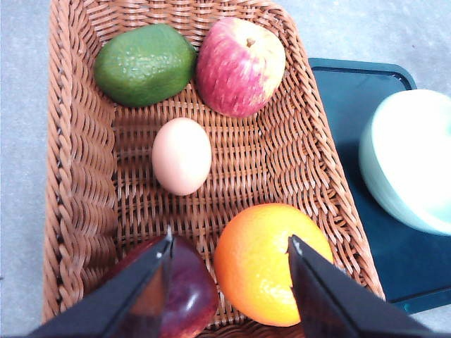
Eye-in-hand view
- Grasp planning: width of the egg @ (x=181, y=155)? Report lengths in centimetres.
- approx. 4 centimetres
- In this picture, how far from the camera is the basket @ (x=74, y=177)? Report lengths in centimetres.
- approx. 19 centimetres
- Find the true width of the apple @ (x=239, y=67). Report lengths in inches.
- approx. 3 inches
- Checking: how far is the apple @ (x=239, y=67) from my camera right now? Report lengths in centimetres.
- approx. 24 centimetres
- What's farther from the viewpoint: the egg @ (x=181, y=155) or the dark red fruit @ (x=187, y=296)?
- the egg
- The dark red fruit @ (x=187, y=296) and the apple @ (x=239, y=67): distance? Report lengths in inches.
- approx. 6 inches
